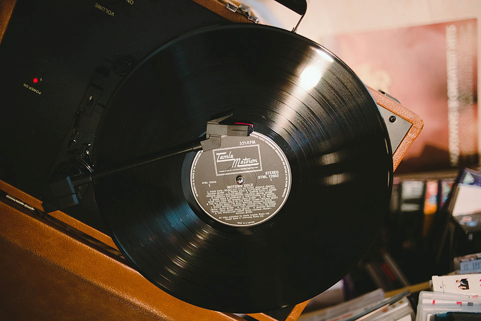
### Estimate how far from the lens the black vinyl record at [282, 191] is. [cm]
40.1

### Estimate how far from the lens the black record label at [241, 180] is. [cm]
39.8

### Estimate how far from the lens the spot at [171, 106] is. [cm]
35.9

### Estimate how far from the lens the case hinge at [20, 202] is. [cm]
41.1

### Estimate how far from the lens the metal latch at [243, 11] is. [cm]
36.0

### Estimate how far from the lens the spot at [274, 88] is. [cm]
36.2

